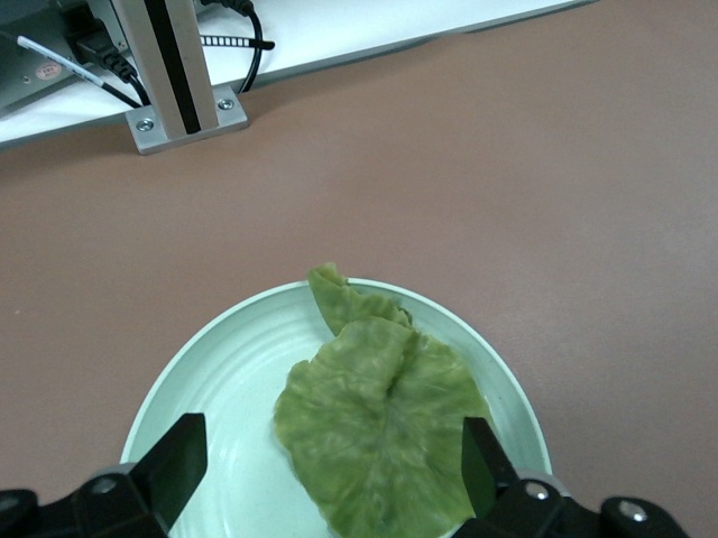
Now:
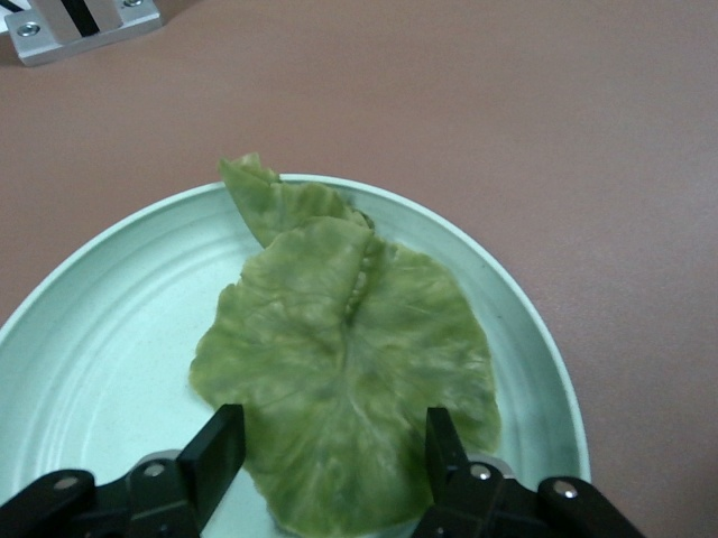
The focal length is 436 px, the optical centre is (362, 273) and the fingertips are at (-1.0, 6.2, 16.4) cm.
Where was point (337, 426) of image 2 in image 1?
[379, 471]
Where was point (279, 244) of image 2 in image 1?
[346, 335]
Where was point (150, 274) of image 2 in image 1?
[245, 344]
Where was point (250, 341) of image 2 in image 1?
[316, 403]
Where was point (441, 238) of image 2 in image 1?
[461, 335]
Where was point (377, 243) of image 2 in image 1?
[414, 334]
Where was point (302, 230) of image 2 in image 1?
[362, 324]
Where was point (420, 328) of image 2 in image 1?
[439, 401]
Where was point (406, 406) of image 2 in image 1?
[430, 458]
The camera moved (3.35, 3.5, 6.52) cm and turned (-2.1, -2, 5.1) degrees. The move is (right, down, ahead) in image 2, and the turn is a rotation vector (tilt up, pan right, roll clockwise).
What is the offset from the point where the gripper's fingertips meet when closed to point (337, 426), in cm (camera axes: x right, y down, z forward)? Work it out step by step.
In image 1: (379, 471)
Lens distortion: small
Corrected for the turn = (379, 471) rotated by (2.1, 2, -5.1) degrees = (410, 450)
Shift in x = 410 - 337 = 73 px
Pixels from centre = 410 - 362 = 48 px
Depth = (focal length · move right - pixels from centre · move ahead) / shift = (436 · 3.35 - 48 · 6.52) / 73 = (1460.6 - 312.96) / 73 = 1147.64 / 73 = 15.7 cm
Right of the camera = (x - centre x) · depth / focal length = (337 - 362) · 15.7 / 436 = -0.9 cm
Down from the camera = (y - centre y) · depth / focal length = (426 - 273) · 15.7 / 436 = 5.5 cm
Offset = (right, down, depth) - fingertips = (-0.9, 5.5, 15.7) - (-1.0, 6.2, 16.4) = (0.1, -0.7, -0.7) cm
Between the fingers? yes
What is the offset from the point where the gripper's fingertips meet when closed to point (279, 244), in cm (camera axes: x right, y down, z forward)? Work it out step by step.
In image 1: (346, 335)
Lens distortion: small
Corrected for the turn = (346, 335) rotated by (2.1, 2, -5.1) degrees = (366, 319)
Shift in x = 366 - 279 = 87 px
Pixels from centre = 366 - 362 = 4 px
Depth = (focal length · move right - pixels from centre · move ahead) / shift = (436 · 3.35 - 4 · 6.52) / 87 = (1460.6 - 26.08) / 87 = 1434.52 / 87 = 16.5 cm
Right of the camera = (x - centre x) · depth / focal length = (279 - 362) · 16.5 / 436 = -3.1 cm
Down from the camera = (y - centre y) · depth / focal length = (244 - 273) · 16.5 / 436 = -1.1 cm
Offset = (right, down, depth) - fingertips = (-3.1, -1.1, 16.5) - (-1.0, 6.2, 16.4) = (-2.1, -7.3, 0.1) cm
Between the fingers? no
